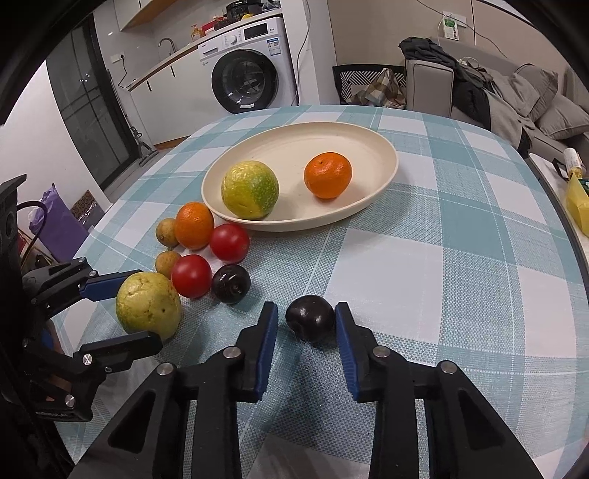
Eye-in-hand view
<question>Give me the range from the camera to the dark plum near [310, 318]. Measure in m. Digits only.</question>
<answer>0.111</answer>
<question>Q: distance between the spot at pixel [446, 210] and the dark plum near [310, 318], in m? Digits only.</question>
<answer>0.153</answer>
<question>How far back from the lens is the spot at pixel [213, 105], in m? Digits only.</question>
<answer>1.297</answer>
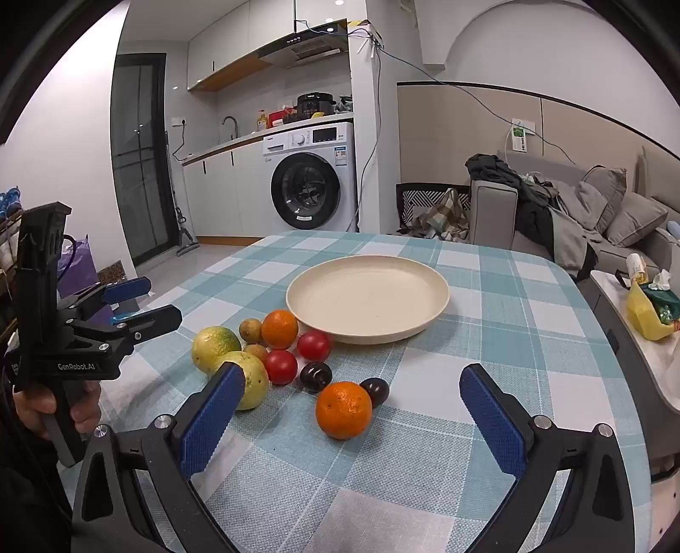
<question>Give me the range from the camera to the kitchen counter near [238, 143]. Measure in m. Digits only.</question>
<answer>1.548</answer>
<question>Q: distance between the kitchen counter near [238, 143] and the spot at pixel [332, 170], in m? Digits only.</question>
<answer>0.877</answer>
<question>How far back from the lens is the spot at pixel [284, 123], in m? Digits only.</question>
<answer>1.443</answer>
